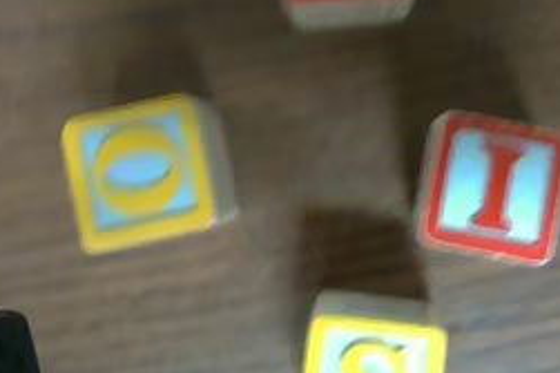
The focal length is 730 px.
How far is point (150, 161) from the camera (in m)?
0.159
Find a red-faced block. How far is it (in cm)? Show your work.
Pixel: (498, 161)
Edges: (480, 254), (505, 120)
Span in pixels = sqrt((505 - 480)**2 + (254 - 120)**2) = 136 px
Real span ~ 3.0 cm
Distance = focal length * real span / span in pixels = 730 * 3.0 / 136 = 16.1 cm
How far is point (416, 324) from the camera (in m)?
0.159
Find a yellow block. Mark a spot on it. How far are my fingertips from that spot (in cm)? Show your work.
Where the fingertips would meet: at (375, 356), depth ~ 9.5 cm
Yellow block: at (137, 155), depth ~ 15.9 cm
Forward = object depth - fingertip depth = 15.9 - 9.5 = 6.4 cm
Right of the fingertips ~ -5.3 cm
Down from the fingertips ~ -2.2 cm
Straight-line distance = sqrt(forward**2 + right**2 + down**2) = sqrt(6.4**2 + (-5.3)**2 + (-2.2)**2) = 8.6 cm
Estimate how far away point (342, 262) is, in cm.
18.8
